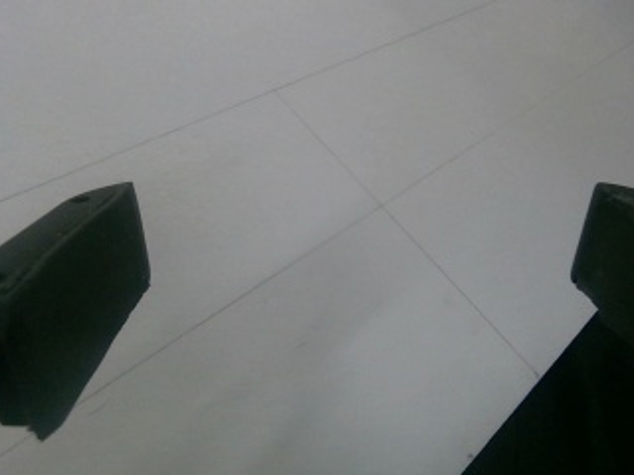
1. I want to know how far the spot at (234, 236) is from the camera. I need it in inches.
7.7 inches
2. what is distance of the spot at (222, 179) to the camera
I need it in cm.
21.0 centimetres
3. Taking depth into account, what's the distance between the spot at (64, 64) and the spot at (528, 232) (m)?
0.261 metres
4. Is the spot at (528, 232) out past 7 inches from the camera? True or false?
True
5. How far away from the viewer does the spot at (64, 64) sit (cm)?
22.8 centimetres
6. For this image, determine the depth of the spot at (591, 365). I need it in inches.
7.6 inches
